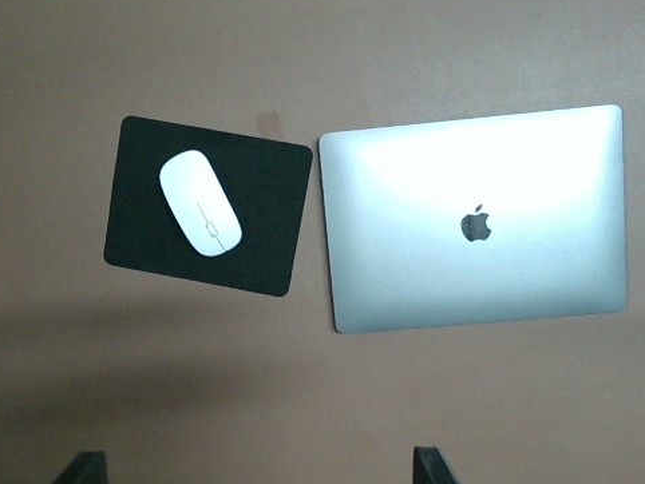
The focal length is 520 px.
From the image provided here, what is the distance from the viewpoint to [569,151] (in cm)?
53.7

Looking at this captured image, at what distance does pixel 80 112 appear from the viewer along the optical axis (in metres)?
0.54

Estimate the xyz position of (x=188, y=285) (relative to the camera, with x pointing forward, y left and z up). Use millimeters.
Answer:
(557, 147, -48)

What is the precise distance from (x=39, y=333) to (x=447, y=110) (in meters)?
0.51

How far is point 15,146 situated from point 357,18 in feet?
1.27

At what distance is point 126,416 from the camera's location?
569 millimetres

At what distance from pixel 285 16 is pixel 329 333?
33.3cm

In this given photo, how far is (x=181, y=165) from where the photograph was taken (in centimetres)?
53.3

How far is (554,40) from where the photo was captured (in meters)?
0.53

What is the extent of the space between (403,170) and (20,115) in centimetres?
41.2

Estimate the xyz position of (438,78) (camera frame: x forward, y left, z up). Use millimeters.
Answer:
(538, -116, 166)

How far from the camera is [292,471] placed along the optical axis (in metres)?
0.57

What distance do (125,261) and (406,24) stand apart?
1.260 ft

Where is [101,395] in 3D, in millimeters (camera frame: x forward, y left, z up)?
(567, 251, -174)

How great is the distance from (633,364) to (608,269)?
0.354 ft

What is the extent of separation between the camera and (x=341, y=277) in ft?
1.80

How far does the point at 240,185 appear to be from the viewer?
1.798 ft

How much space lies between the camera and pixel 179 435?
0.57 m
